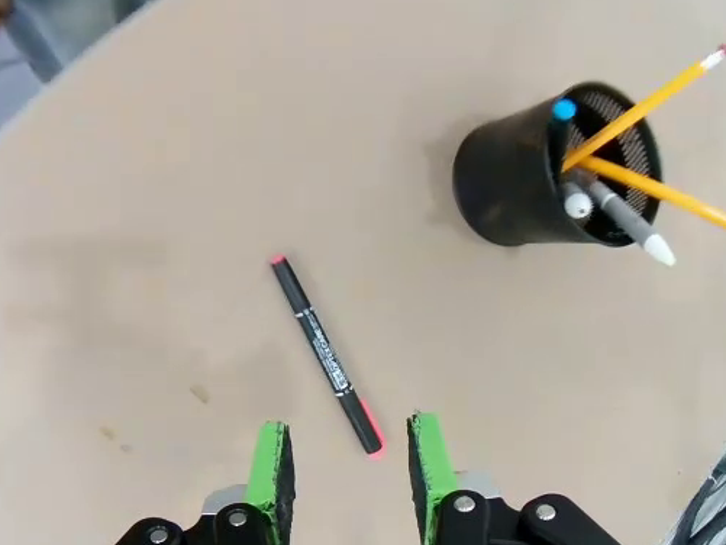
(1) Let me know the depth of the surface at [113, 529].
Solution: About 26.2 cm
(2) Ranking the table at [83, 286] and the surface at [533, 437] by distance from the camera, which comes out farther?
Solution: The surface at [533, 437]
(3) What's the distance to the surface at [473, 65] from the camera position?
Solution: About 32.0 cm
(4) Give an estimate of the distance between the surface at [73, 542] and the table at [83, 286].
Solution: About 15.9 cm
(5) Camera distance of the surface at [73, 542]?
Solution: About 25.4 cm
